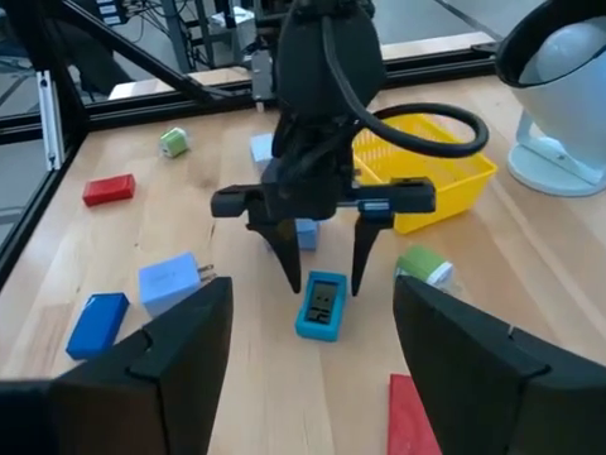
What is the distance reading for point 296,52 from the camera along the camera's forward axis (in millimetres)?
237

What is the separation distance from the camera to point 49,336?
370 millimetres

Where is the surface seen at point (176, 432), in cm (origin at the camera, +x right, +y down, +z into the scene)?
(-2.0, 3.3, 6.4)

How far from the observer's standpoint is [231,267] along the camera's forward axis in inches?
16.45

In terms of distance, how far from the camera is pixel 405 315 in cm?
9.9

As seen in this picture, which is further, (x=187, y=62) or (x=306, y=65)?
(x=187, y=62)

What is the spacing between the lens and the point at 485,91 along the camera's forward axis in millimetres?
645

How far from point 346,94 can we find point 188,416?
0.199 metres

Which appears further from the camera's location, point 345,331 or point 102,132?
point 102,132

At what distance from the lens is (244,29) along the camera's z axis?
3.021 meters

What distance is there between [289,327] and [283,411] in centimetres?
7.3

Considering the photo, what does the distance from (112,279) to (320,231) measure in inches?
8.83

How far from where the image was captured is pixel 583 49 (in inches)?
14.77

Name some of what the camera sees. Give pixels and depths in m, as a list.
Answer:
- block [321,307]: 0.356 m

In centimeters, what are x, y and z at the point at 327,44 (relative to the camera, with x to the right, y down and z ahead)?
(1.3, -10.2, 23.0)

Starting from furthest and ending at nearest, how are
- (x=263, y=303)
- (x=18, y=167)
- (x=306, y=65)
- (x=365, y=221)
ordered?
(x=18, y=167), (x=263, y=303), (x=365, y=221), (x=306, y=65)

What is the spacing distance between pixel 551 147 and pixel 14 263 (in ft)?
2.105

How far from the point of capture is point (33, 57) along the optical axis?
57.9 centimetres
